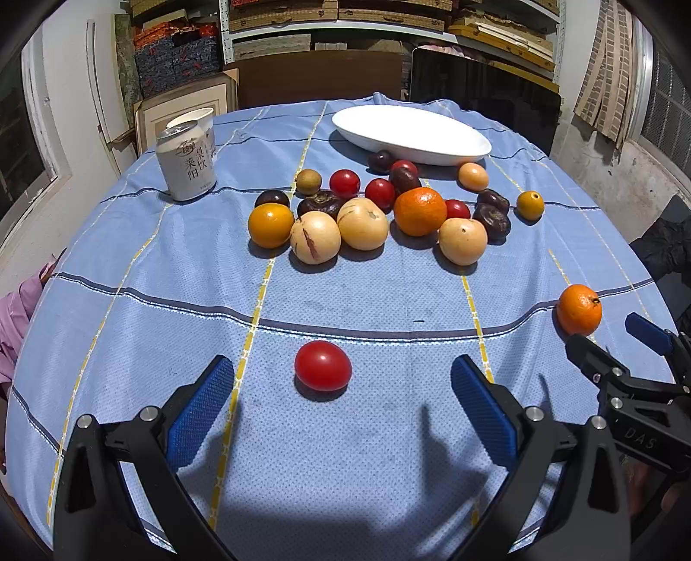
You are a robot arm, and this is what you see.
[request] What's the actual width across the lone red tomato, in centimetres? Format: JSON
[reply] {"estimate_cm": 3.1}
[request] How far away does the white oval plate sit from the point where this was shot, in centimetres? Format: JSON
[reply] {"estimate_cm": 39.9}
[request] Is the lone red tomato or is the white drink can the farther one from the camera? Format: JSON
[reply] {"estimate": "white drink can"}
